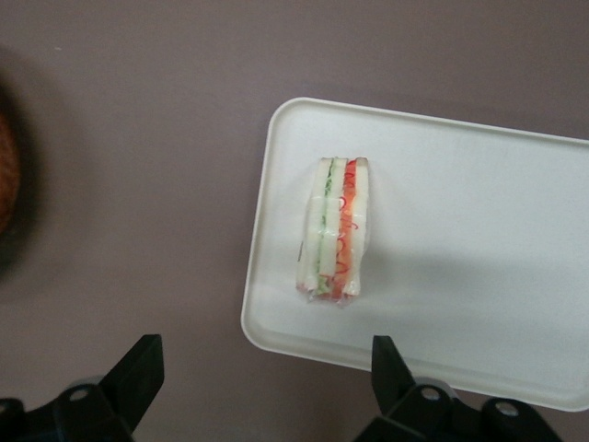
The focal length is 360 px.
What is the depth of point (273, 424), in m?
0.410
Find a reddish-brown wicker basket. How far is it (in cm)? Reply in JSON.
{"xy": [7, 176], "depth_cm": 35.6}
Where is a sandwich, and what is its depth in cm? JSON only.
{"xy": [335, 231], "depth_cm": 29.8}
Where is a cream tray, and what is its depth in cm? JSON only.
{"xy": [479, 276], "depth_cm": 36.1}
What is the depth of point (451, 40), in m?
0.334
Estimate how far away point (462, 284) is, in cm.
36.4
